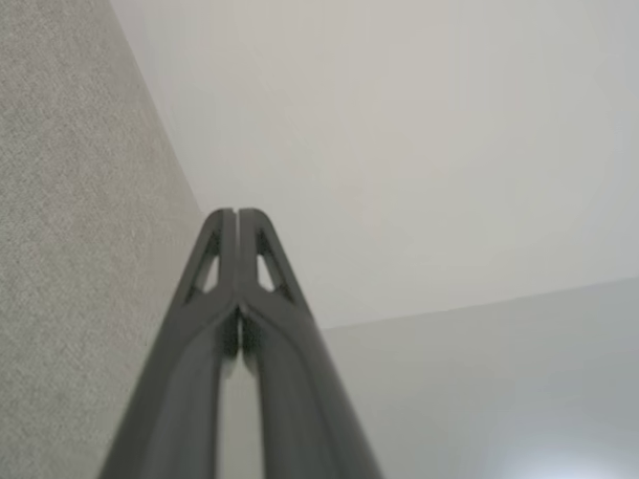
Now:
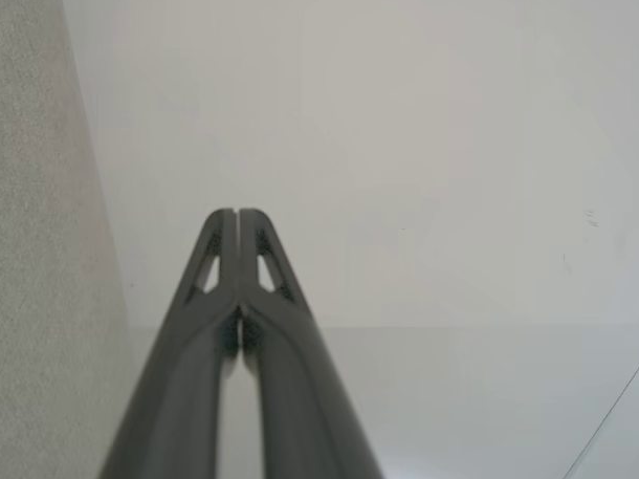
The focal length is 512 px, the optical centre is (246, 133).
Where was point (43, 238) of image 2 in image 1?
[155, 261]
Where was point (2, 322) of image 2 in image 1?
[133, 340]
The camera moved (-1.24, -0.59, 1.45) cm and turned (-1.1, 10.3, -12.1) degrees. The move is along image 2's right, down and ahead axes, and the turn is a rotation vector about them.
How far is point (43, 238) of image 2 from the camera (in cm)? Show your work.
Match in image 1: (155, 261)
Lens distortion: small
Corrected for the turn = (155, 261) rotated by (1.1, -10.3, 12.1) degrees = (31, 224)
Disparity in y = 224 - 238 = -14 px
Pixels from centre = 224 - 133 = 91 px
Depth = (focal length × move down - pixels from centre × move ahead) / disparity = (512 × (-0.59) - 91 × 1.45) / (-14) = (-302.08 - 131.95) / (-14) = -434.03 / (-14) = 31.0 cm
